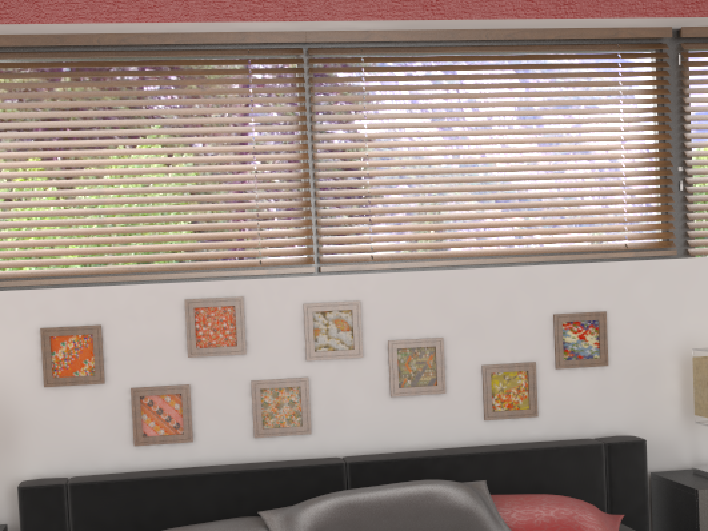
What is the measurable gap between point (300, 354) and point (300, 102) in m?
0.96

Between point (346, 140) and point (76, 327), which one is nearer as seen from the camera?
point (76, 327)

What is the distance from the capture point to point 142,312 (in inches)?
160

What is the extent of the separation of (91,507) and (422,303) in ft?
4.37

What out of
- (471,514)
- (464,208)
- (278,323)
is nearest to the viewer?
(471,514)

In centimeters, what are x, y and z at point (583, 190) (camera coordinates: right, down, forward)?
(90, -29, 466)

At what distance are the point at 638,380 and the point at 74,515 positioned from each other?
2059 mm

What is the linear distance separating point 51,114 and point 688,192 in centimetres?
243

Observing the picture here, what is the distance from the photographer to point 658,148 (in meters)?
4.63

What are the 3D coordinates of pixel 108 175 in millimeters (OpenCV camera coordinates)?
(-881, -320, 4313)

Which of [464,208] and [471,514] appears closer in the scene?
[471,514]

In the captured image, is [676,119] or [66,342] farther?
[676,119]

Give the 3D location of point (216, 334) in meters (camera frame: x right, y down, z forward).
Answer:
(-0.47, 0.24, 4.09)

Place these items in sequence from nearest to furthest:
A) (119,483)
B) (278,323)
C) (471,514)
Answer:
(471,514) → (119,483) → (278,323)

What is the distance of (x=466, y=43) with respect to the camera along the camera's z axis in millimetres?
4572

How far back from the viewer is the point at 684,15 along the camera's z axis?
4489mm

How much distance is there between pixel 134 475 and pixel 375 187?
1.44 meters

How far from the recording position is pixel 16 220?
4329 mm

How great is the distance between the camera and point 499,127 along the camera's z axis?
182 inches

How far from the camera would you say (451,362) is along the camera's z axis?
13.8 feet

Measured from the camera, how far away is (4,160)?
4.33 meters

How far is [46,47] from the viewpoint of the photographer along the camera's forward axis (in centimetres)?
433

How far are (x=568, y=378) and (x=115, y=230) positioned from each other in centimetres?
173
